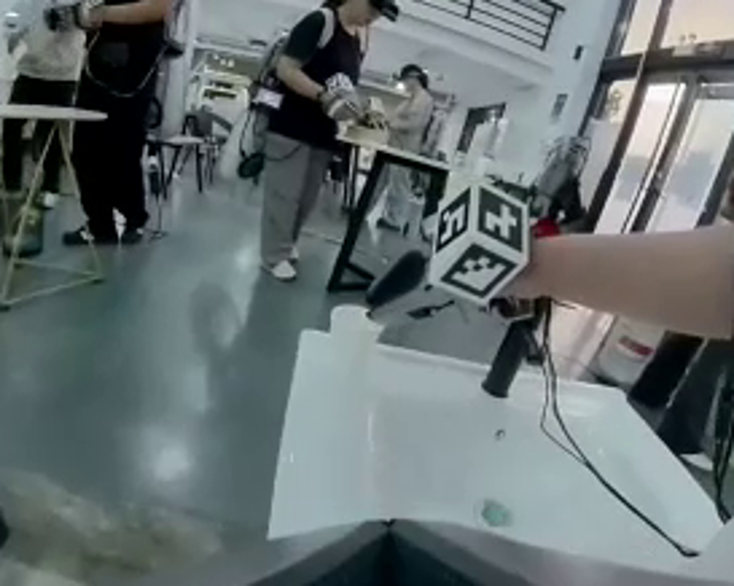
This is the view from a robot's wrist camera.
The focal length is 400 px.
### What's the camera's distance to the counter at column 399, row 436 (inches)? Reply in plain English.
In camera coordinates, the counter at column 399, row 436 has a depth of 17.8 in.

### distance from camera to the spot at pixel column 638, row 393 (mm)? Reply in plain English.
Relative to the camera, the spot at pixel column 638, row 393 sits at a depth of 1721 mm.

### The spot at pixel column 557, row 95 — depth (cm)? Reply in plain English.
The estimated depth of the spot at pixel column 557, row 95 from the camera is 460.8 cm.

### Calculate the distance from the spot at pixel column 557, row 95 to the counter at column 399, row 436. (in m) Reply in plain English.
Taking depth into account, the spot at pixel column 557, row 95 and the counter at column 399, row 436 are 5.493 m apart.

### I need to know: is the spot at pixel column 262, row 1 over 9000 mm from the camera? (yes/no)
No

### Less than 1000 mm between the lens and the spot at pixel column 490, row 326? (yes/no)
No

